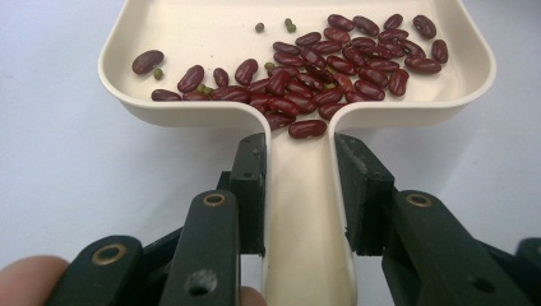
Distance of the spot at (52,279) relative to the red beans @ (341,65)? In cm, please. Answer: 12.0 centimeters.
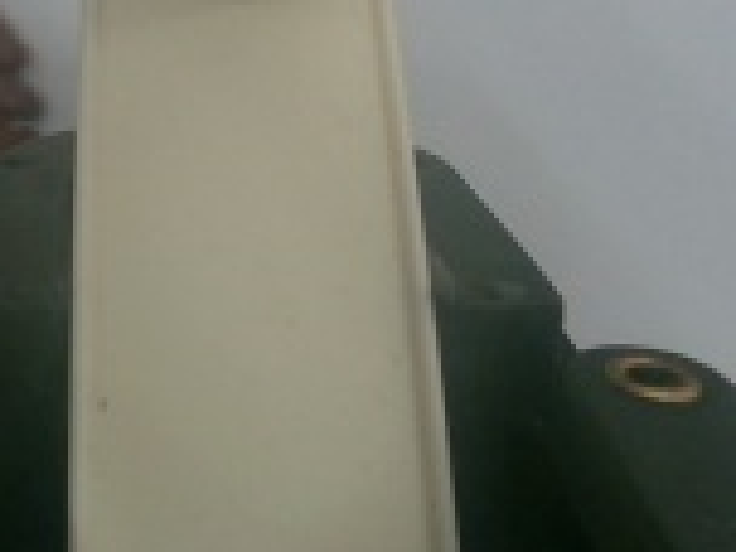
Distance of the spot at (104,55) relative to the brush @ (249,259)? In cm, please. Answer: 2.3 centimeters.
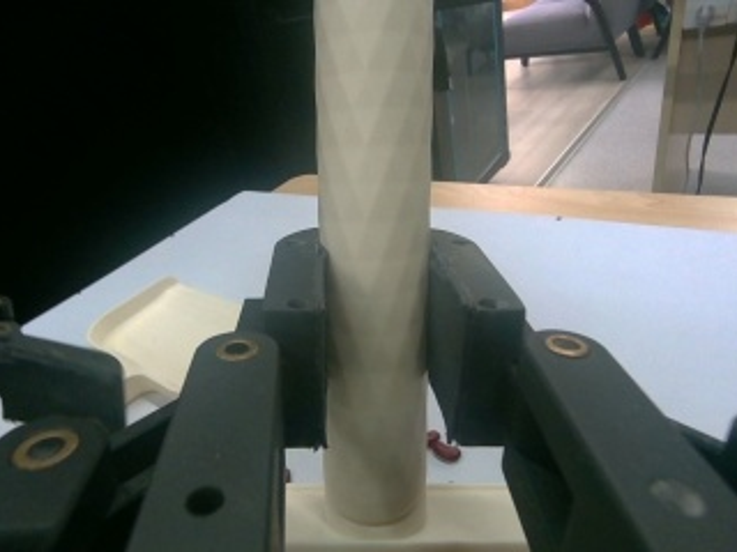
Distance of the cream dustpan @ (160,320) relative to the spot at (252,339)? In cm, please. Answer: 38.2 centimeters.
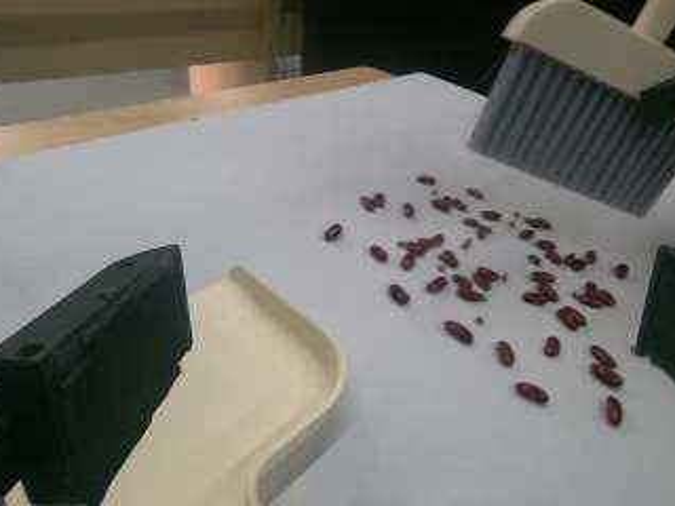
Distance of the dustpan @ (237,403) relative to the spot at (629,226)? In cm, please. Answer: 36.0 centimeters.
